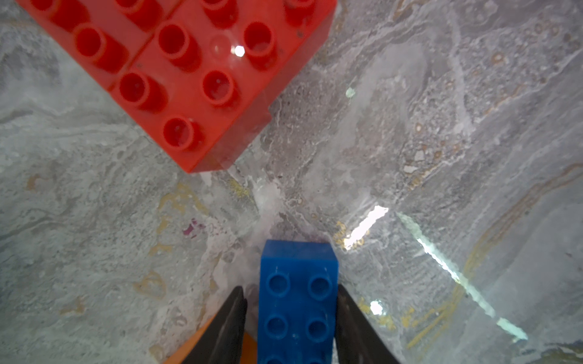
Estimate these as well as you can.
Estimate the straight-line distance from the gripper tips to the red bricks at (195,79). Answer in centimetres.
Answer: 9.0
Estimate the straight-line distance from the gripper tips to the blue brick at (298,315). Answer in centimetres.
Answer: 1.4
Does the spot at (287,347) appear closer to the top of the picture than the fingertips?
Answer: no
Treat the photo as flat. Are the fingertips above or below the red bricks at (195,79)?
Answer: below
